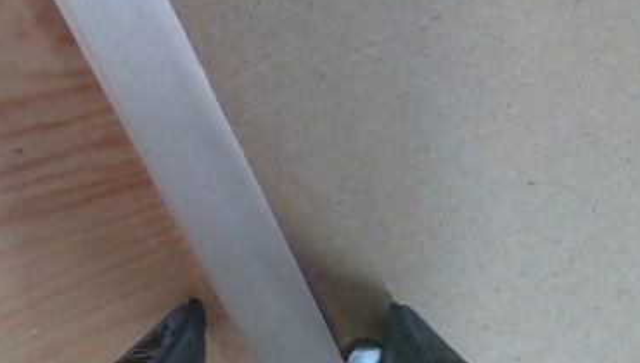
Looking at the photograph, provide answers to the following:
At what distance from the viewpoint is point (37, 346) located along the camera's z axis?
0.144m

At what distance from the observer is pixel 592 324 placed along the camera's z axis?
16.5cm

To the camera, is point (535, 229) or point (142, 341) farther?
point (535, 229)

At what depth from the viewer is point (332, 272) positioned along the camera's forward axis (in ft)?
0.496

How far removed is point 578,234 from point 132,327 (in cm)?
9.4

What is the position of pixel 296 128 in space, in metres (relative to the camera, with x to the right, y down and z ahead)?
(-0.005, -0.010, 0.140)

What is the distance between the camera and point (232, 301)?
0.482 ft

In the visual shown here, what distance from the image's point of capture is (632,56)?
0.147m

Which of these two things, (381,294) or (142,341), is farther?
(381,294)

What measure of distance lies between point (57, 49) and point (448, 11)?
0.227 ft

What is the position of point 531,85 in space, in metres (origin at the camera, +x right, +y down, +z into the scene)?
(0.040, -0.018, 0.145)

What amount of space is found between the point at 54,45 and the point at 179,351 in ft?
0.187

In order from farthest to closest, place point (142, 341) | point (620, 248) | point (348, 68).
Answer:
point (620, 248)
point (348, 68)
point (142, 341)

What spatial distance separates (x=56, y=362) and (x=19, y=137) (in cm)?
4.6

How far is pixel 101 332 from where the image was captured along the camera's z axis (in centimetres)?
14.6

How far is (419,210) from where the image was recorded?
0.150m

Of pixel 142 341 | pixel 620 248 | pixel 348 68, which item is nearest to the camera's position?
pixel 142 341

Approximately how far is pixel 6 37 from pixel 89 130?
21 millimetres

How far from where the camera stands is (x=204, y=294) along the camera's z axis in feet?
0.491

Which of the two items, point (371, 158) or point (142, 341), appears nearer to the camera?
point (142, 341)

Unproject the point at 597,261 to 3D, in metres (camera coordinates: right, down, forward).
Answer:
(0.059, 0.017, 0.160)

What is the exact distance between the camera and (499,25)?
5.52 inches
